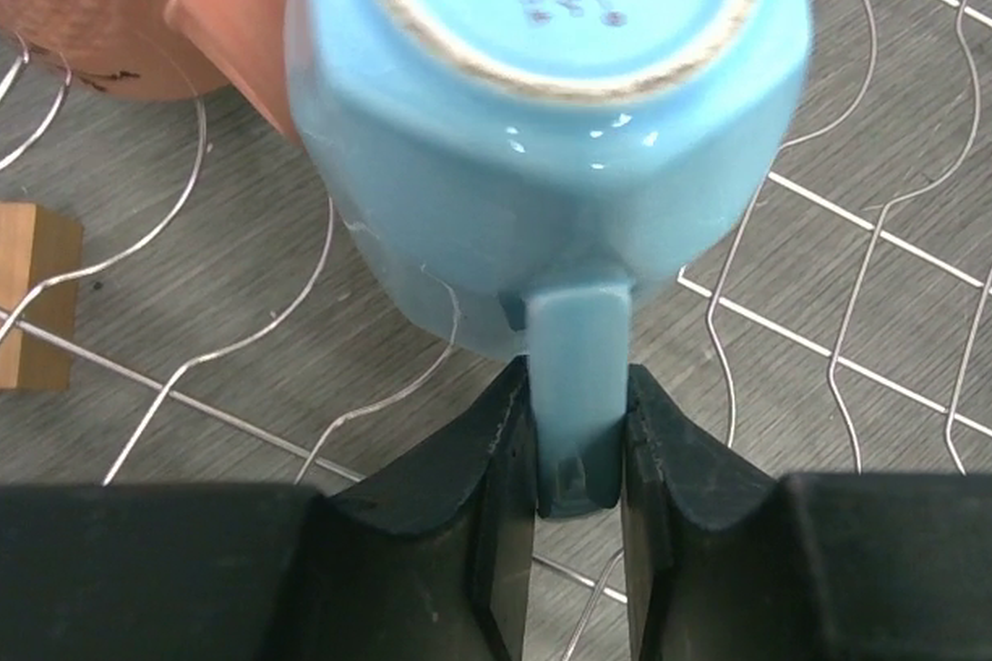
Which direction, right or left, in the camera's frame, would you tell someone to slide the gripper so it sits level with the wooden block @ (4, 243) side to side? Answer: left
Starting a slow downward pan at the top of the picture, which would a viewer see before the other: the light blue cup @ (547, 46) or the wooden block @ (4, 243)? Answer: the light blue cup
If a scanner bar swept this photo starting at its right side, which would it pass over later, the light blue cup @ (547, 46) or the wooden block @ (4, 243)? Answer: the wooden block
